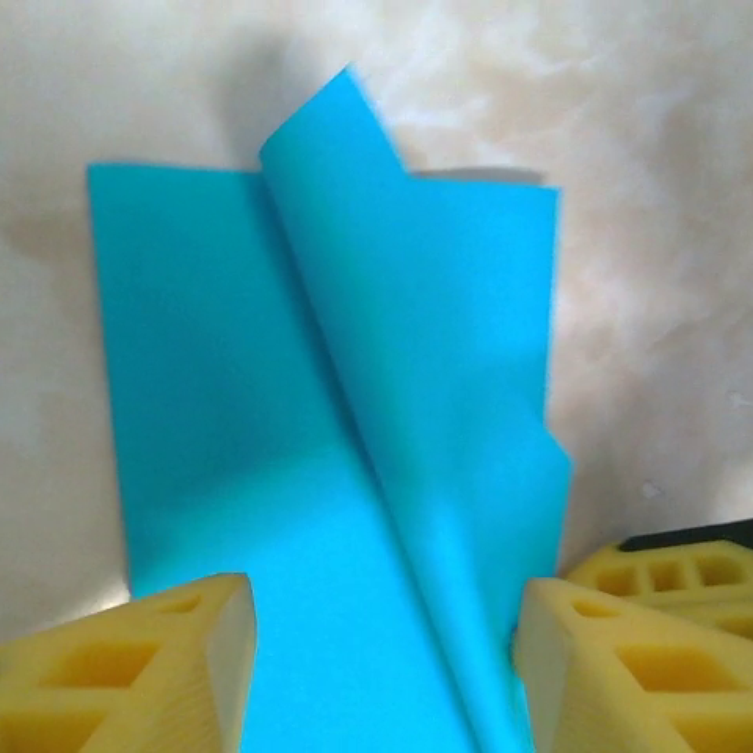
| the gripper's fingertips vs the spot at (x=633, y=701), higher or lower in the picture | higher |
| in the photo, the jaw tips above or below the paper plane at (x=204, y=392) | below |
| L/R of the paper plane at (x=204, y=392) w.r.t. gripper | left |
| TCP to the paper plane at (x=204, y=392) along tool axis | 2.3 cm |
